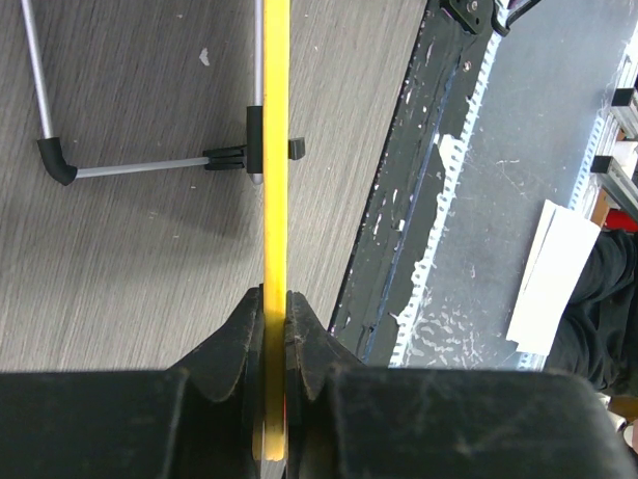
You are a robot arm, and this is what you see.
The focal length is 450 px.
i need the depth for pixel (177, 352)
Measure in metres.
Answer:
Around 0.311 m.
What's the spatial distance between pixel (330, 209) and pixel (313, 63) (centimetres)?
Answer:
Roughly 11.7 cm.
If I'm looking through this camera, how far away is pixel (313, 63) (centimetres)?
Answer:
It's about 34.2 cm away.
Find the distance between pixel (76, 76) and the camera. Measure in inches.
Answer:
9.1 in or so.
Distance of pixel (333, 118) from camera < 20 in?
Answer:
Yes
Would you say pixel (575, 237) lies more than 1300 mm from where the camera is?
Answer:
No
